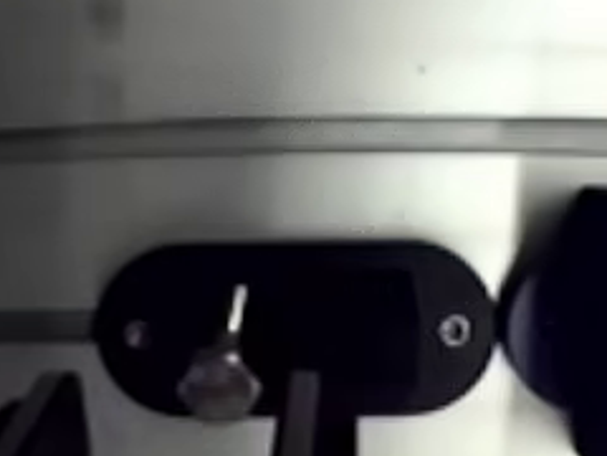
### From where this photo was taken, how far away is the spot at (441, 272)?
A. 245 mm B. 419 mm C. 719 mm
A

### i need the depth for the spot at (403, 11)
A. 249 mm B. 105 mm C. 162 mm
A

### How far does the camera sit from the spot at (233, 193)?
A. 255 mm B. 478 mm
A

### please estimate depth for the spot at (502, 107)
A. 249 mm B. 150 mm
A

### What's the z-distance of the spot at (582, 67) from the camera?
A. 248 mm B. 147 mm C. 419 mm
A

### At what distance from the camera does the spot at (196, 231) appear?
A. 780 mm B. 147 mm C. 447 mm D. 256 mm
D

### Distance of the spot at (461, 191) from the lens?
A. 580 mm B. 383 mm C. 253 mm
C

